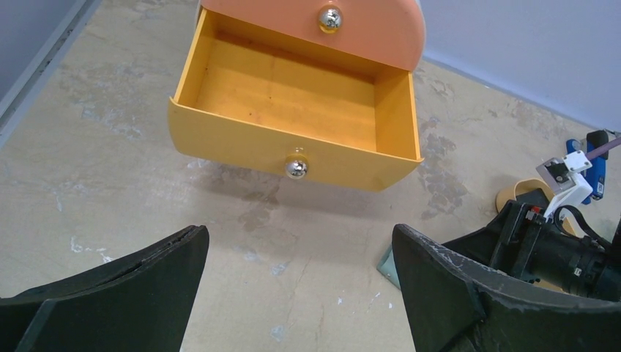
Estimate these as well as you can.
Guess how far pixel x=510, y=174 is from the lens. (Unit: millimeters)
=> Its depth is about 576 mm.
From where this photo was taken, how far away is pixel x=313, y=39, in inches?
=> Close to 11.6 in.
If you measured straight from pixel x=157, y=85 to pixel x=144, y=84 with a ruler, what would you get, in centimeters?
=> Roughly 1.5 cm in a straight line.
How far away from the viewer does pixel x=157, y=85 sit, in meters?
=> Looks like 0.422 m.
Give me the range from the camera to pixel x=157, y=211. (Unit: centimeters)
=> That's 36.2 cm.
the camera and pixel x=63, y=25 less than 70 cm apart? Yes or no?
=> Yes.
